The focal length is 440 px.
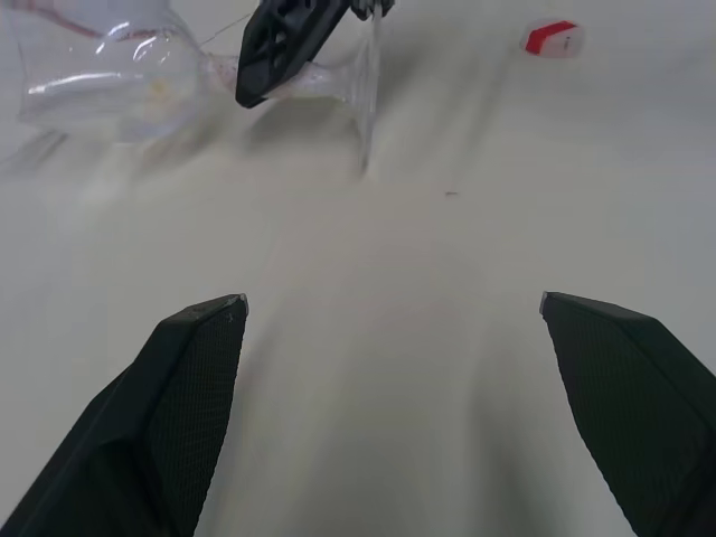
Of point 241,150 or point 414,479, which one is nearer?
point 414,479

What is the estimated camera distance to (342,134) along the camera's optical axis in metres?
0.246

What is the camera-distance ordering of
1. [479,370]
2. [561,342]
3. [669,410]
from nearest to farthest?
[669,410] → [561,342] → [479,370]

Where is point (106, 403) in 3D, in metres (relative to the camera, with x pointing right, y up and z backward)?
(-0.035, -0.018, -0.061)

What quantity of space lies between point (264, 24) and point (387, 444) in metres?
0.202

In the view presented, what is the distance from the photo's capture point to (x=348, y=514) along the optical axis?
11.5 centimetres

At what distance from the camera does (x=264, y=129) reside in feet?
0.827

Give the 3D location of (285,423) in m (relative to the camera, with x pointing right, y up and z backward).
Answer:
(-0.022, -0.045, -0.131)

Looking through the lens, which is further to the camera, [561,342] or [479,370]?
[479,370]

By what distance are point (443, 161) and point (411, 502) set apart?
0.541ft

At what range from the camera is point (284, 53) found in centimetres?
22.1

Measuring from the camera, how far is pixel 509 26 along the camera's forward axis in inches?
13.33

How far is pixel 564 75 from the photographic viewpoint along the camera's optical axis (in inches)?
11.42

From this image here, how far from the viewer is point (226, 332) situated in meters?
0.089

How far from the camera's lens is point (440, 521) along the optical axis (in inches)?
4.54

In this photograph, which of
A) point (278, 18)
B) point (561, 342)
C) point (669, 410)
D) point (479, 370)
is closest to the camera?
point (669, 410)

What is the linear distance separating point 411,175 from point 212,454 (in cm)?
17.3

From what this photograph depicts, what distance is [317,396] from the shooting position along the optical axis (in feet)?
0.454

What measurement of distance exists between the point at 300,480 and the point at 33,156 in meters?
0.235

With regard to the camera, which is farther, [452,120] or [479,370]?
[452,120]

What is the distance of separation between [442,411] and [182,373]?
0.090 m

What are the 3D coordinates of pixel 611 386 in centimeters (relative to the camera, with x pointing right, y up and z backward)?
(4.4, -2.0, -7.6)
